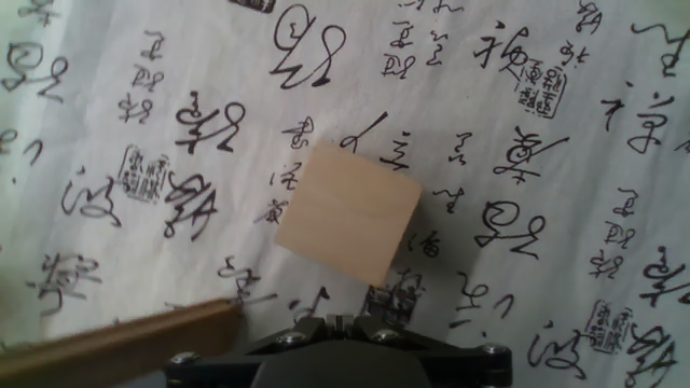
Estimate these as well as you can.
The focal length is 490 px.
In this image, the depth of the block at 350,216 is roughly 10 in.
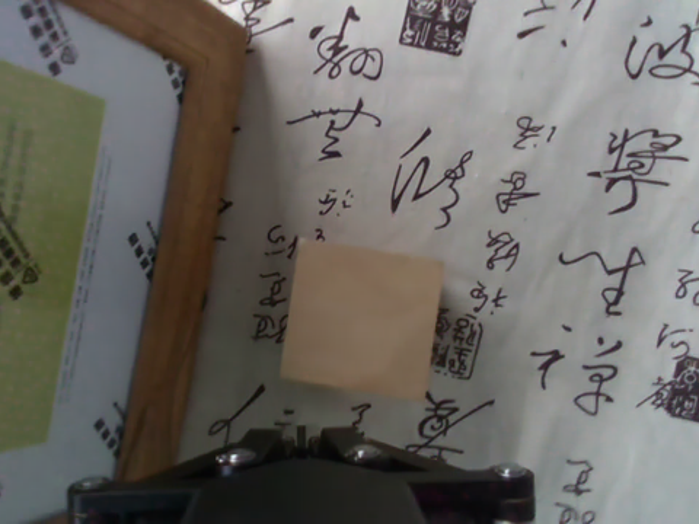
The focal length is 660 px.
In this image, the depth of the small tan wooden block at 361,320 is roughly 11 in.
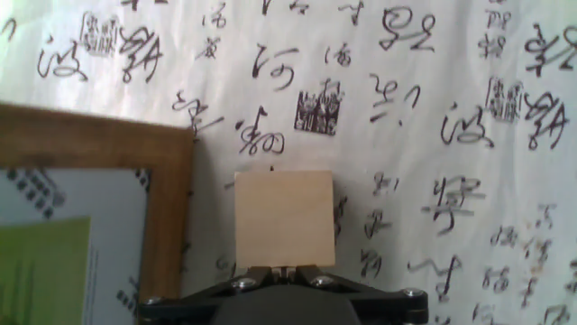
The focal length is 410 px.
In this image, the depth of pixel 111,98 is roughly 11 in.
